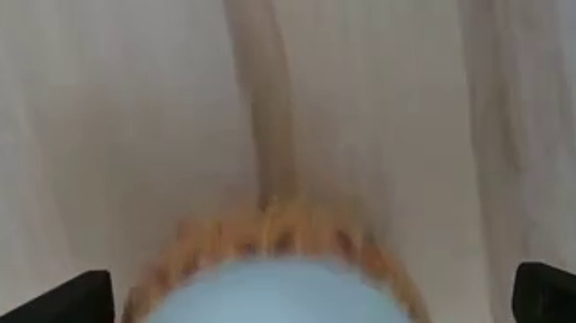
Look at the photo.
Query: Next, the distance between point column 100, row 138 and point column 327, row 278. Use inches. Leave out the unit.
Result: 2.4
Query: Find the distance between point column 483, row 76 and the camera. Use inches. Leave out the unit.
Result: 5.0
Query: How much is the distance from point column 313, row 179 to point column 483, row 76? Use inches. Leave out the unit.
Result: 1.6
